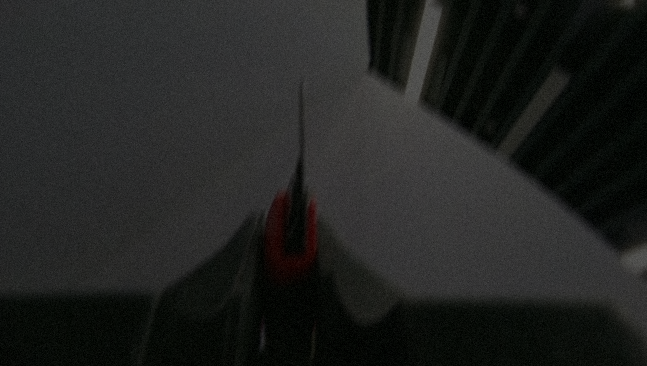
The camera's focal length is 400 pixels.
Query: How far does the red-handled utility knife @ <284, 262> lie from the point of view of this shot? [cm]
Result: 10.4 cm
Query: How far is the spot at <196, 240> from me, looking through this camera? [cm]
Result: 81.6 cm
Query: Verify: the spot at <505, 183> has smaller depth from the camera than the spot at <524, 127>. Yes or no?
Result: yes
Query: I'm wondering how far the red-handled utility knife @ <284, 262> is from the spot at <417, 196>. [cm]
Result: 76.2 cm
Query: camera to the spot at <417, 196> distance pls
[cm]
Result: 83.8 cm
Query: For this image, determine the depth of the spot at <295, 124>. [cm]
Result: 94.8 cm
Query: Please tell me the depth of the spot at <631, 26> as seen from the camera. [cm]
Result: 233.5 cm
